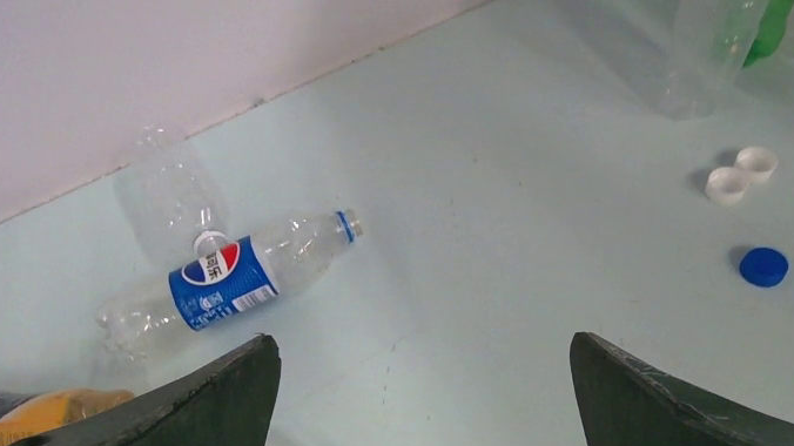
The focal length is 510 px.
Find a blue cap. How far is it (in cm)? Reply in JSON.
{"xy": [766, 263], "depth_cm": 37.9}
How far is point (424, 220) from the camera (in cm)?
47.7
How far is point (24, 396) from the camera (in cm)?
40.6
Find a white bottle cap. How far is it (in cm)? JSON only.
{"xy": [755, 159], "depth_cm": 43.6}
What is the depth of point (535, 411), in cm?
36.1
